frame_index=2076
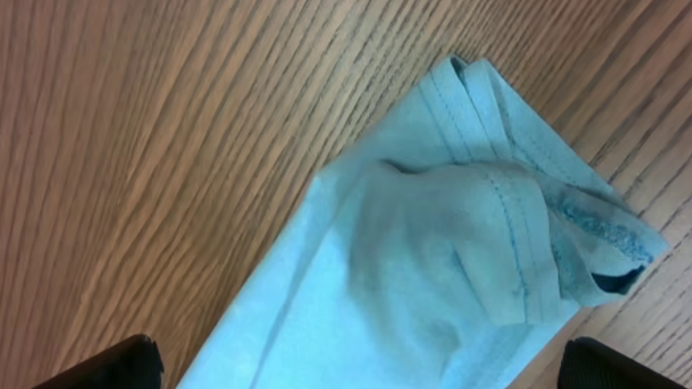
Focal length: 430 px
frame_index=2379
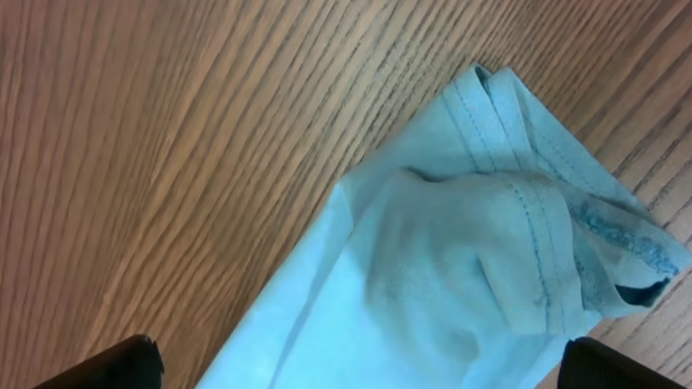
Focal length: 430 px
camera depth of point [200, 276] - 0.26 metres.
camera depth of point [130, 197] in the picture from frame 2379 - 0.26 metres.
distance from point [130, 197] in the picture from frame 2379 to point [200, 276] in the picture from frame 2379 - 0.06 metres.
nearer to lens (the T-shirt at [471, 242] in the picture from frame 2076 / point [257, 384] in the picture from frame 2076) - The T-shirt at [471, 242] in the picture from frame 2076.
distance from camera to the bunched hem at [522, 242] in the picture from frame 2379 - 0.15 metres.
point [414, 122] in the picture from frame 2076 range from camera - 0.17 metres.
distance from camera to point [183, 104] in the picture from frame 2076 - 0.22 metres.
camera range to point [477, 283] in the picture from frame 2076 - 0.16 metres.
